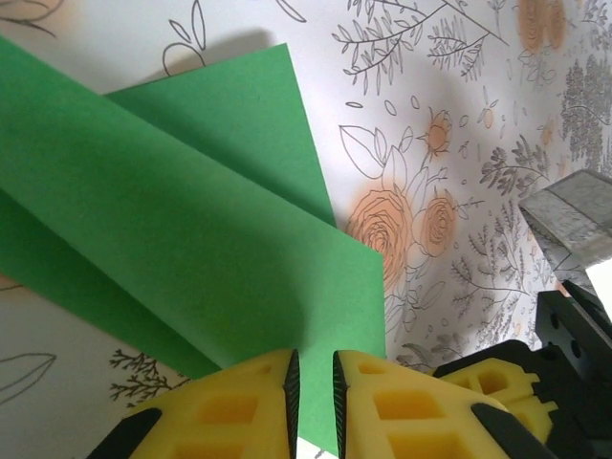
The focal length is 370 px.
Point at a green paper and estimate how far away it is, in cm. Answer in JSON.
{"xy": [247, 274], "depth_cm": 9.2}
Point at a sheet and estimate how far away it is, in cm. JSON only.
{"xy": [498, 83], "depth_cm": 18.6}
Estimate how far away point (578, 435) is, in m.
0.111
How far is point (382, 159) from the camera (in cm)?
13.1
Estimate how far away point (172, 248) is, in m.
0.079
